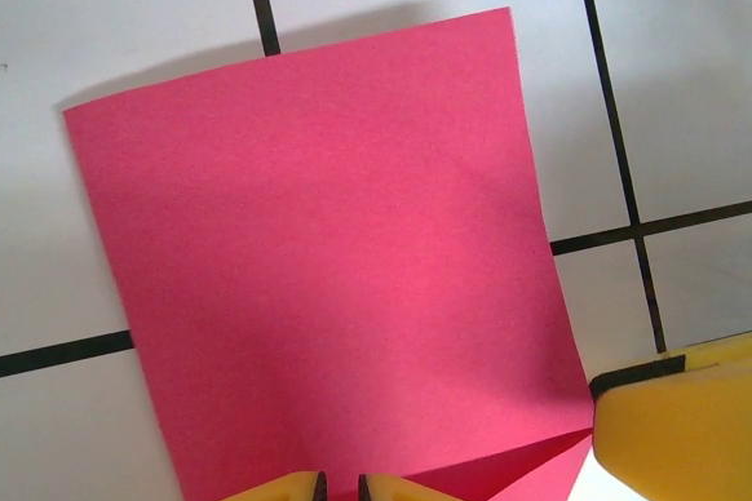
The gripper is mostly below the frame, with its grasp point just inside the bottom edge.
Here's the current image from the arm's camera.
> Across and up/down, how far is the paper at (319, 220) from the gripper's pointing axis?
Left by 0.5 centimeters / up by 3.9 centimeters
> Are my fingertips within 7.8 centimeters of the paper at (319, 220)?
Yes
